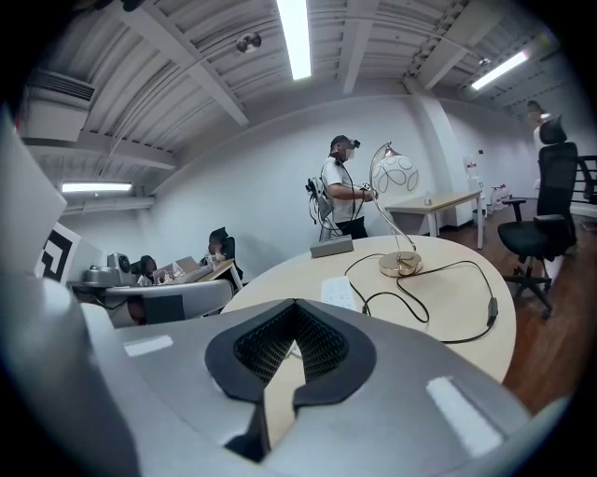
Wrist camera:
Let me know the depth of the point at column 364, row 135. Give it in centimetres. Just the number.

150.6

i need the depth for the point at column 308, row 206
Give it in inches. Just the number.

69.3

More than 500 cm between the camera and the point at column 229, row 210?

no

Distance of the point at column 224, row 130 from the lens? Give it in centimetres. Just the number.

167.2

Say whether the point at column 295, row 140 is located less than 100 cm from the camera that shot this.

no

